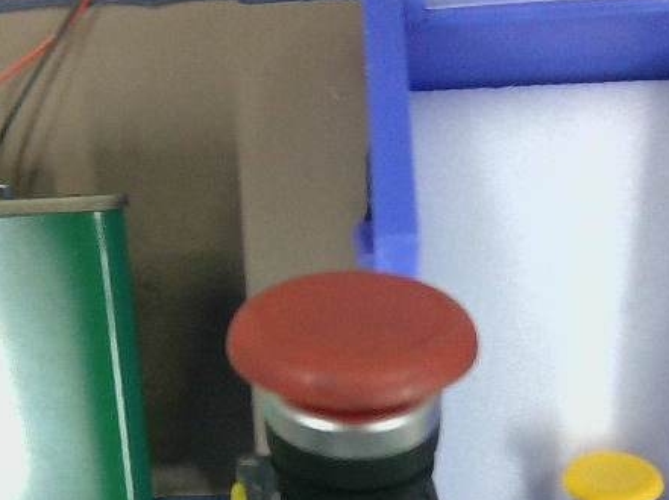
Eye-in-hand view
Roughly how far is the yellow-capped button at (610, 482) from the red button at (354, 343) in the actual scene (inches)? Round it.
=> About 8 in, straight-line.
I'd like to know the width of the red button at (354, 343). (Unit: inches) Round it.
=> 2 in, roughly.
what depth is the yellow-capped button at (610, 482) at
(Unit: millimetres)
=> The depth is 288 mm.
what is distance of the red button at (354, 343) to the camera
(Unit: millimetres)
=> The camera is 127 mm from the red button at (354, 343).
